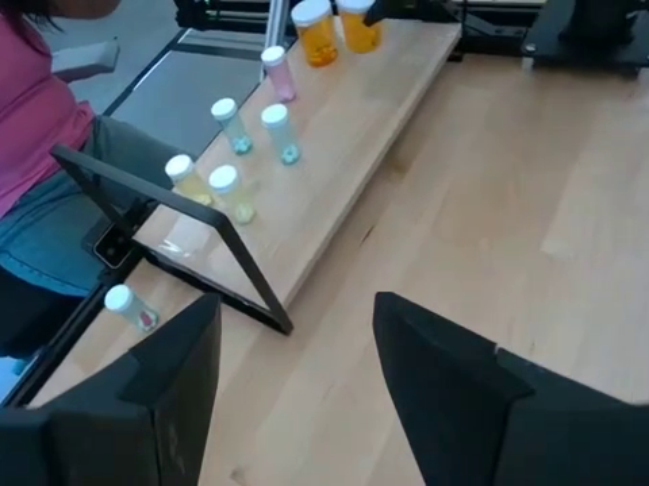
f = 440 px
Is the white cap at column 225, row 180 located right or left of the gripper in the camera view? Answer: left
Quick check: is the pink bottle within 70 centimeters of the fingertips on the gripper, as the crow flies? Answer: yes
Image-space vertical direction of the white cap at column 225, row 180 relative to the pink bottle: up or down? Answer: down
